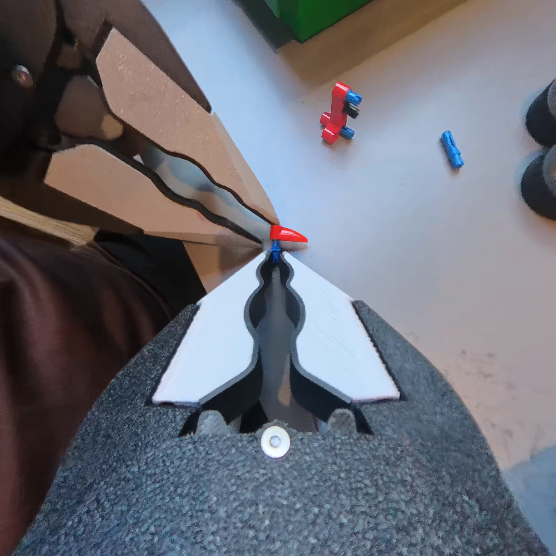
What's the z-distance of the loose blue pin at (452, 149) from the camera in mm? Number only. 149
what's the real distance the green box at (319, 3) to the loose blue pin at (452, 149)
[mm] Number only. 130
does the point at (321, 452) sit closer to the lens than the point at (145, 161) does Yep
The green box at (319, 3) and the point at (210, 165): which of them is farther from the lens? green box at (319, 3)
